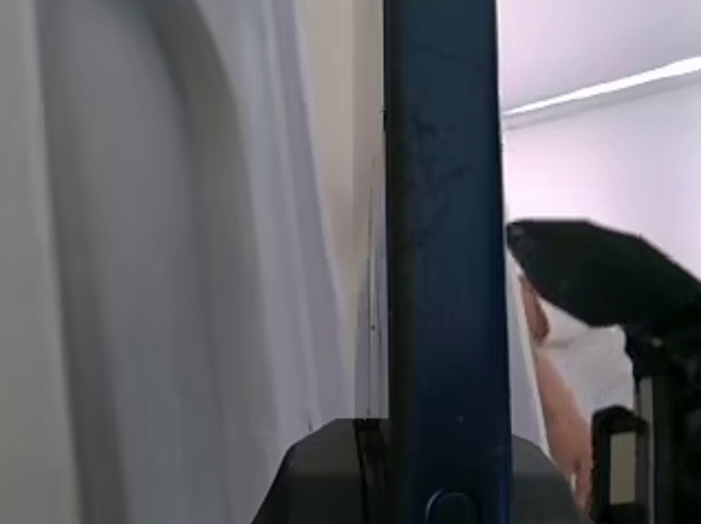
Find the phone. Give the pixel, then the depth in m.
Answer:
(444, 166), 0.068 m

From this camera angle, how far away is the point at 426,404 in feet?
0.21

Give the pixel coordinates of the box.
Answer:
[124,278]

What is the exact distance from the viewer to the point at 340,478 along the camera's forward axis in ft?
0.25

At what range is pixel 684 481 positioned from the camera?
0.21 m

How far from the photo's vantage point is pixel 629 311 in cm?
21.7

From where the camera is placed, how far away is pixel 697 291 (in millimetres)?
220

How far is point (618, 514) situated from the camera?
8.40 inches

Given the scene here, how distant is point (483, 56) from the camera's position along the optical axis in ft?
0.23

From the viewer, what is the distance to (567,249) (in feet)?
0.66

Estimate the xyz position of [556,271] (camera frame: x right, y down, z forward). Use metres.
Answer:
(0.047, 0.003, 0.204)

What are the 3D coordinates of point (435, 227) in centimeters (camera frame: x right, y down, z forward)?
(0.6, -0.2, 6.6)
